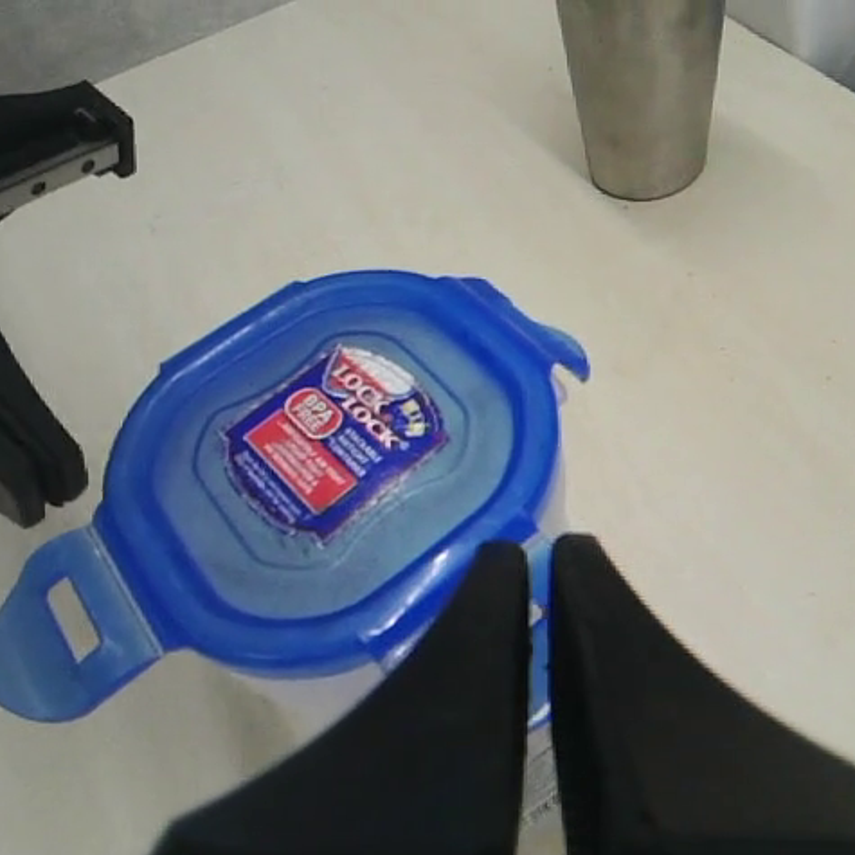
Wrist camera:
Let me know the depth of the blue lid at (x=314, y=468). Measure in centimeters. 16.1 cm
